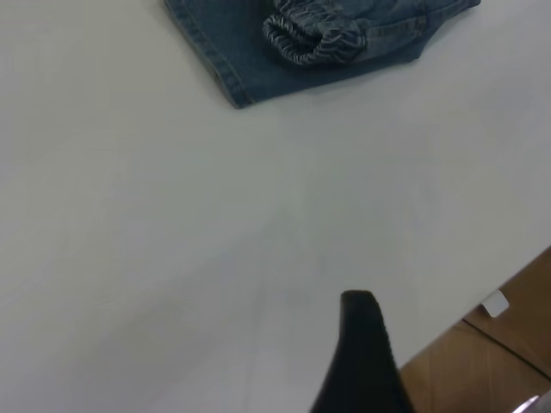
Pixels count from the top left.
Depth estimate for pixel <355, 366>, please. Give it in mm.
around 93 mm
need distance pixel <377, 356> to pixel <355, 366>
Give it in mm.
around 7 mm
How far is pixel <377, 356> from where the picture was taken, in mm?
around 98 mm
